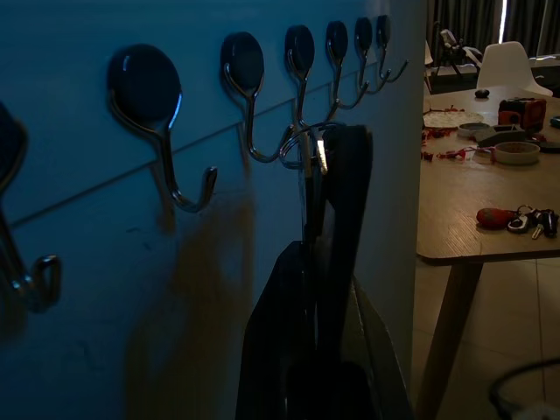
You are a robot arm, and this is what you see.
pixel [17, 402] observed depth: 3 inches
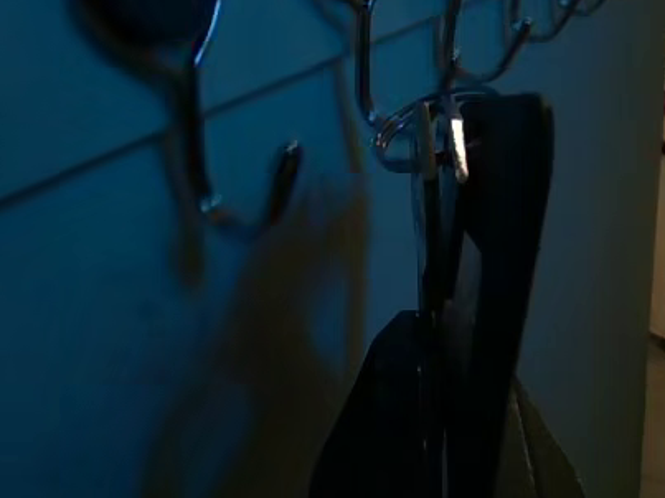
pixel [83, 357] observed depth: 3 inches
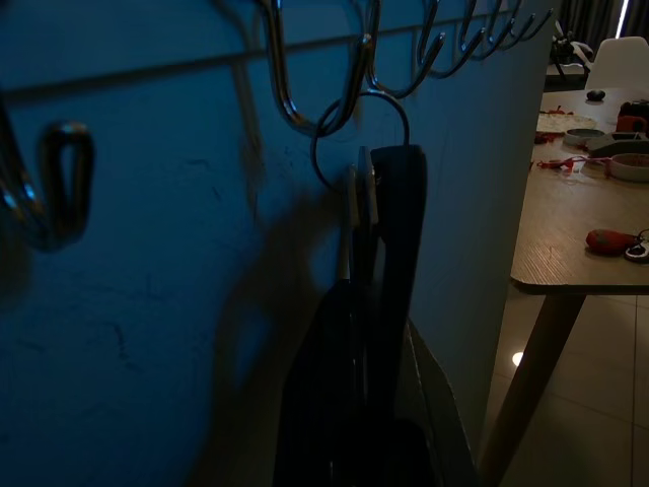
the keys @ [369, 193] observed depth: 3 inches
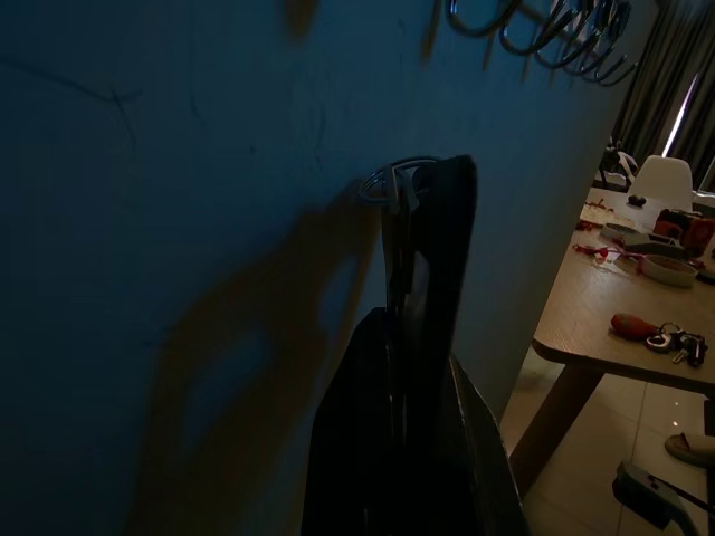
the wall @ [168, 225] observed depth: 3 inches
